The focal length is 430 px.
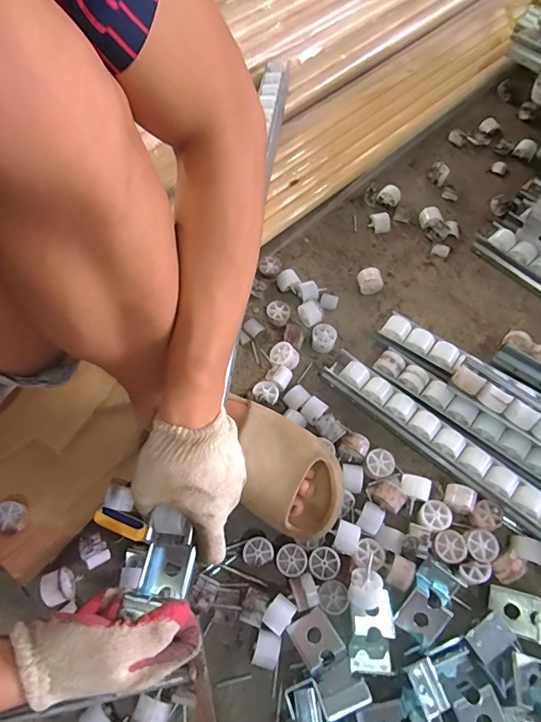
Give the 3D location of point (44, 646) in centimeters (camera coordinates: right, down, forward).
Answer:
(-15.8, 19.9, 29.1)

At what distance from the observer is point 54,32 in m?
0.18

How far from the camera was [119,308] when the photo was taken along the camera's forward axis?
29.1cm

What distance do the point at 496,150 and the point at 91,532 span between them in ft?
3.04

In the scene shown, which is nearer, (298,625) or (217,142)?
(217,142)

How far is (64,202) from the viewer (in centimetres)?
21.2

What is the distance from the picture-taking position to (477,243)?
2.302 ft

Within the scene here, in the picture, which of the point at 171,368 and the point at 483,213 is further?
the point at 483,213

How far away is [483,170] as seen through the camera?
805 millimetres

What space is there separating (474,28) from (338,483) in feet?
3.41

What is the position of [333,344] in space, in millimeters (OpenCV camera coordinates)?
(90, -23, 619)

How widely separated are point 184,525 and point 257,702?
9.15 inches

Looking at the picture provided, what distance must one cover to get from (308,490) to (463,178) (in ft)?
2.17

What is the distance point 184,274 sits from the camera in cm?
32.4

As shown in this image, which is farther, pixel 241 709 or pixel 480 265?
pixel 480 265

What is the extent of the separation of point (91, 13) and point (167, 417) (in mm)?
250

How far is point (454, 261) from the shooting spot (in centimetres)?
71.5

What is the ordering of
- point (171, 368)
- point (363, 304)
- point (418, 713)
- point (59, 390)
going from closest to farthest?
point (171, 368)
point (418, 713)
point (59, 390)
point (363, 304)

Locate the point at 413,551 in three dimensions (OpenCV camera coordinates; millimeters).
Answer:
(163, 218, 488)

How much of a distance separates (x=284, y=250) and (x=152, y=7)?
1.685ft

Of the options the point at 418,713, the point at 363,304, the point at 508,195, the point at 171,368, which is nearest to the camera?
the point at 171,368

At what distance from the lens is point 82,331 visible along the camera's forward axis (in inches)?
11.65

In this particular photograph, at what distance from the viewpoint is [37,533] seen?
50.8 cm
